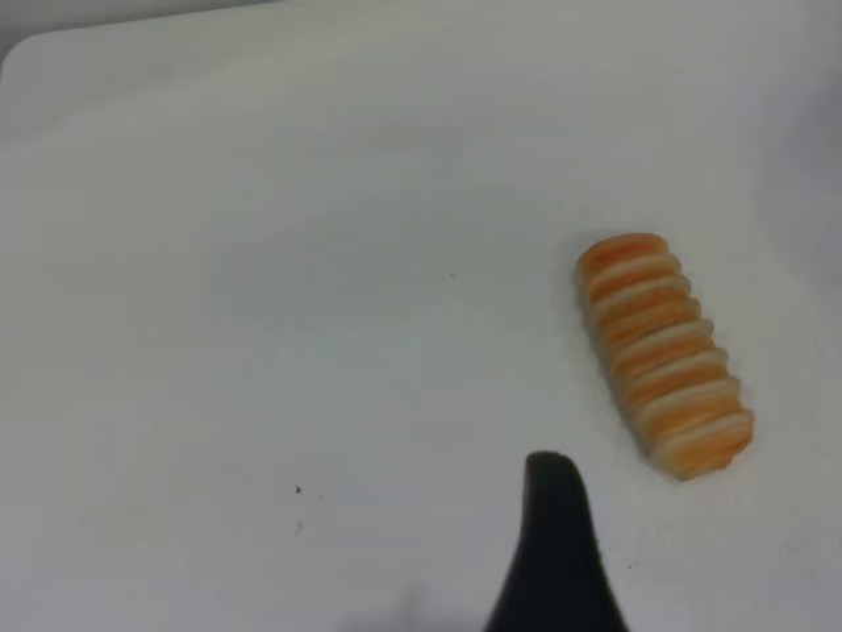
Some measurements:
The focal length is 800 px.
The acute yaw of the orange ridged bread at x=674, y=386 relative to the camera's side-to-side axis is 74°.
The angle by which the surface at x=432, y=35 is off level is 0°.
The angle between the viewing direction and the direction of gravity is 23°.
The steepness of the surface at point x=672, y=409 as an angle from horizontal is 20°.
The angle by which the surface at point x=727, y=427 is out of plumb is 74°.
